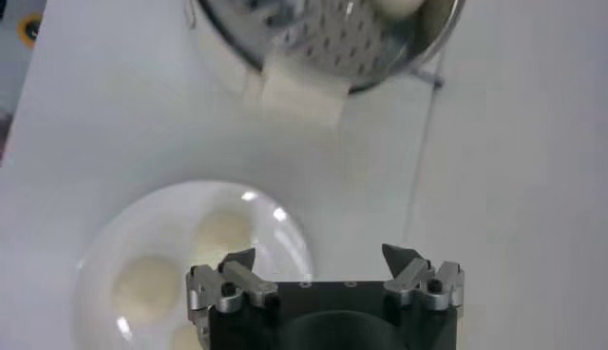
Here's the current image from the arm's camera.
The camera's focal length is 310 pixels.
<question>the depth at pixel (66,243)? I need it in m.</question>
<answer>0.380</answer>
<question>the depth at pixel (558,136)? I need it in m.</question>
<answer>0.663</answer>
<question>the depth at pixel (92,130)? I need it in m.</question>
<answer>0.388</answer>
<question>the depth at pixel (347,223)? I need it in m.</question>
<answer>0.528</answer>
